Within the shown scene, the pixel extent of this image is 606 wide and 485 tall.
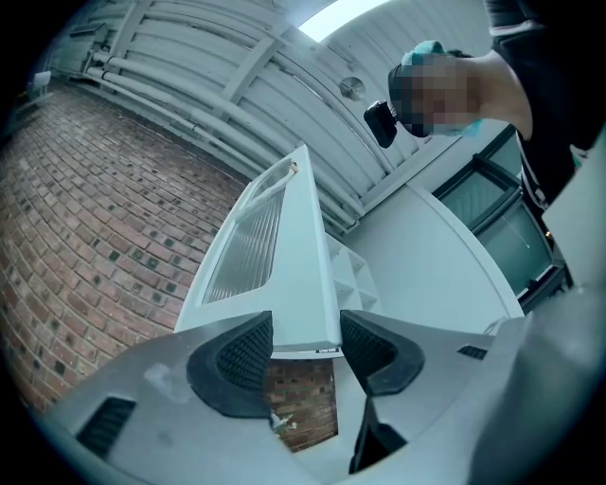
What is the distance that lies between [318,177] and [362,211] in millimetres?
631

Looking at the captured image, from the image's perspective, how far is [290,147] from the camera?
1.020 meters

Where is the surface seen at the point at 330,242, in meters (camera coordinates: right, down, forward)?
(0.162, 0.006, 0.908)

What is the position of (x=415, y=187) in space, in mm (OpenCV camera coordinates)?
(1226, -618, 1315)

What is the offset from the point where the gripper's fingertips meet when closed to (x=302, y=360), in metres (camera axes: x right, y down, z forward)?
(-0.024, 0.534, 0.479)

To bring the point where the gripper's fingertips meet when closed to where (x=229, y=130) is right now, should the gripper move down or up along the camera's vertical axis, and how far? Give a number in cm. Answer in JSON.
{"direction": "up", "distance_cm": 92.6}

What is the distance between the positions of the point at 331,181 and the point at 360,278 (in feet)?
2.903

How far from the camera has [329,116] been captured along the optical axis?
112.8 cm

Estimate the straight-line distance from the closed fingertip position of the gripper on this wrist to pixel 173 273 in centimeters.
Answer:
63.1

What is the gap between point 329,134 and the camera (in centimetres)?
125.5

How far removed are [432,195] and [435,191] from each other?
441 mm

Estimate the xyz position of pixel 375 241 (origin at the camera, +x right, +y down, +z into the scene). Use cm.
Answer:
(76.3, -1.1, 147.5)

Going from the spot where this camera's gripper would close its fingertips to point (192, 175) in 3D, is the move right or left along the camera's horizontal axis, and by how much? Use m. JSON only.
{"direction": "left", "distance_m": 0.755}

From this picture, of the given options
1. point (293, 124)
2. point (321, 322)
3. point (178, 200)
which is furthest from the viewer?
point (293, 124)

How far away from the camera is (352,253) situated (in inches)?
39.07

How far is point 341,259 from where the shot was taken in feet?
2.984

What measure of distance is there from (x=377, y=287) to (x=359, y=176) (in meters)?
1.284

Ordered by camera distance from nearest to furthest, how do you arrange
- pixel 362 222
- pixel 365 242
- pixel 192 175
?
pixel 192 175, pixel 365 242, pixel 362 222

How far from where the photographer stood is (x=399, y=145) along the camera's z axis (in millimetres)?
1307

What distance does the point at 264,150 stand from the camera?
102.0 centimetres

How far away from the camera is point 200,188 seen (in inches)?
29.45

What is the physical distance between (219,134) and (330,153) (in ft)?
3.645

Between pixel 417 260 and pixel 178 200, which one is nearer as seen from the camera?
pixel 178 200

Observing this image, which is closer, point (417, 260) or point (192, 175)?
point (192, 175)

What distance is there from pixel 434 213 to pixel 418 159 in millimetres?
719

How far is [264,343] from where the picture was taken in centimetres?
7.5
